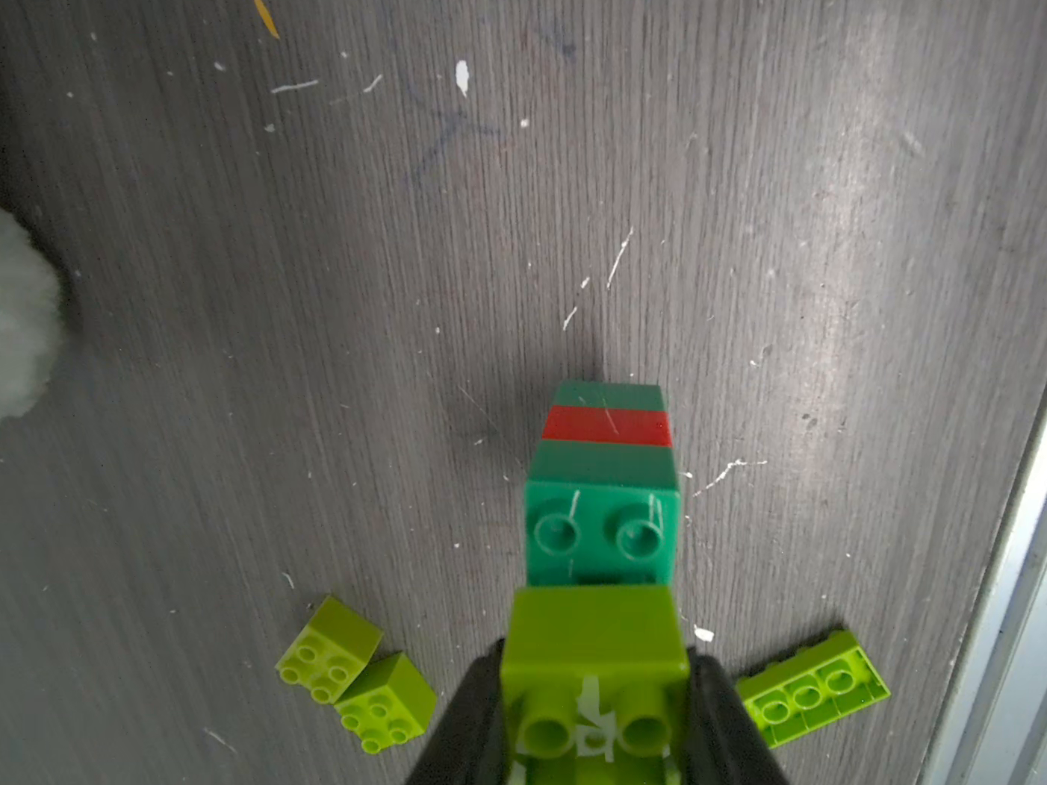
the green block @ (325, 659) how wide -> 3.1 cm
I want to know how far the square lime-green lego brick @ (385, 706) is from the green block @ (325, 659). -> 3.4 cm
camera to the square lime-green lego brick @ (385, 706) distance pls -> 22.8 cm
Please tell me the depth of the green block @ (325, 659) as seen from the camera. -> 22.5 cm
